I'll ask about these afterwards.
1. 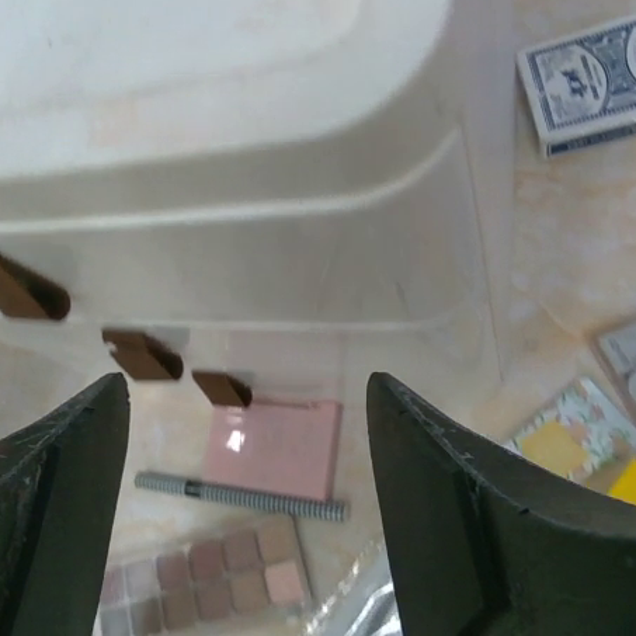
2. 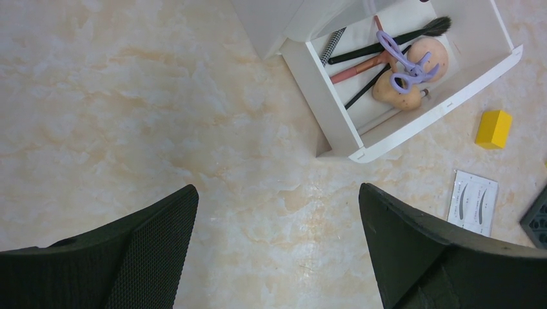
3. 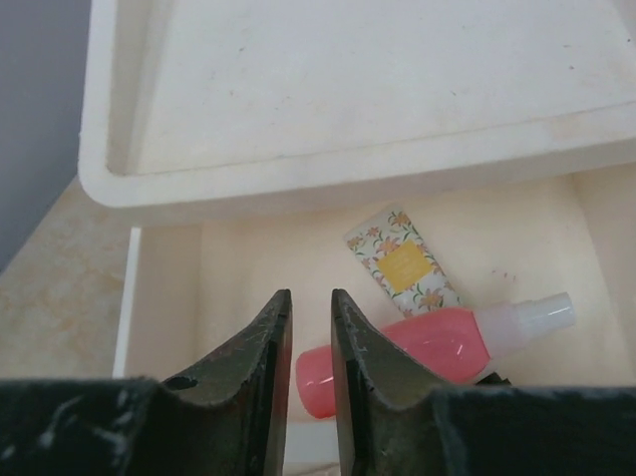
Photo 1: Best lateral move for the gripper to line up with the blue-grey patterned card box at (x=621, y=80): right.
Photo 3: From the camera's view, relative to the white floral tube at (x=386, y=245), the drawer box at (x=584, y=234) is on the right.
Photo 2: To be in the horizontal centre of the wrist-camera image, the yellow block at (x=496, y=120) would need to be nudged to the left.
